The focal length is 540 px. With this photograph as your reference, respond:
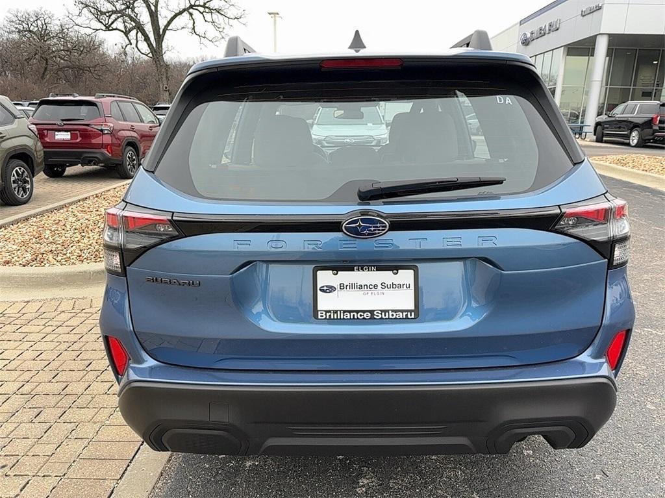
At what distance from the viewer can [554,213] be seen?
1842mm

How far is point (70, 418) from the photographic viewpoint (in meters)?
2.97

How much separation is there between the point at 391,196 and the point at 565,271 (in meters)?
0.65

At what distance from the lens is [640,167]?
13.8 metres

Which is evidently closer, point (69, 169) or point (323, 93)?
point (323, 93)

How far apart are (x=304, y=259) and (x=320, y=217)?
0.15 metres

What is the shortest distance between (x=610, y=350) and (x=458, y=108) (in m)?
1.08

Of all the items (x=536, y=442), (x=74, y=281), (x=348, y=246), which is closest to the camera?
(x=348, y=246)

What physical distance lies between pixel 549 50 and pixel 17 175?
107 ft

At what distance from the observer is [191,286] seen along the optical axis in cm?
186

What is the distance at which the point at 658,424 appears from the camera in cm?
299

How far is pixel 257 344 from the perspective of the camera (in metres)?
1.86

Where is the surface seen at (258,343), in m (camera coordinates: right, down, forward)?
(-0.26, 0.33, 1.86)

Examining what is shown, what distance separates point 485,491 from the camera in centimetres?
246

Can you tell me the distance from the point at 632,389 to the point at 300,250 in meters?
2.68

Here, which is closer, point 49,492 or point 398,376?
point 398,376

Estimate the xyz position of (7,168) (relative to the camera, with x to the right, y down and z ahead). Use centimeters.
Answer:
(-506, -125, 835)

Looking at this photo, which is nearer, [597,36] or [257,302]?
[257,302]

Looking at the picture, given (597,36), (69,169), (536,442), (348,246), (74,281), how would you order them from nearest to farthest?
(348,246) → (536,442) → (74,281) → (69,169) → (597,36)

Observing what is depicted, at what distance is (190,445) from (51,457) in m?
1.10

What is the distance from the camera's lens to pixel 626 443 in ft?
9.26

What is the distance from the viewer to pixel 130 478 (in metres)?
2.51

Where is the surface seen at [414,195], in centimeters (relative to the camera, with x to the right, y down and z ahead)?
(28, -18, 186)
